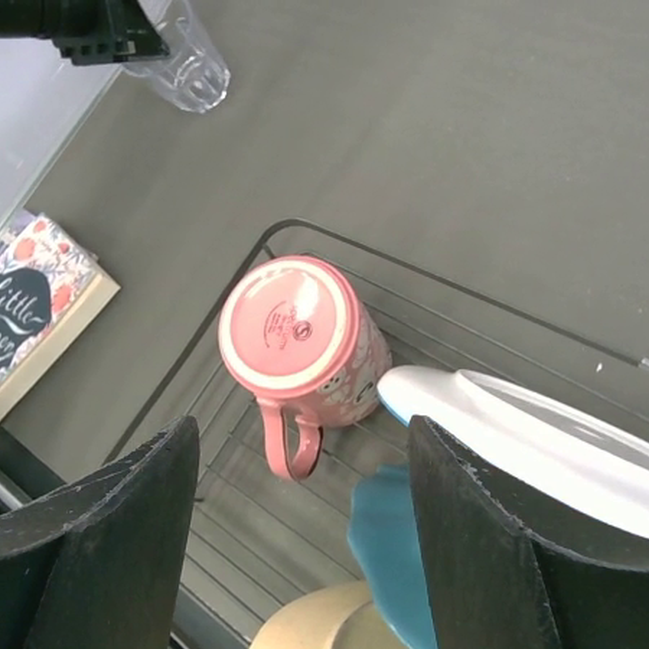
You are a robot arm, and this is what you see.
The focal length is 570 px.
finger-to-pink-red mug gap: 6.8 inches
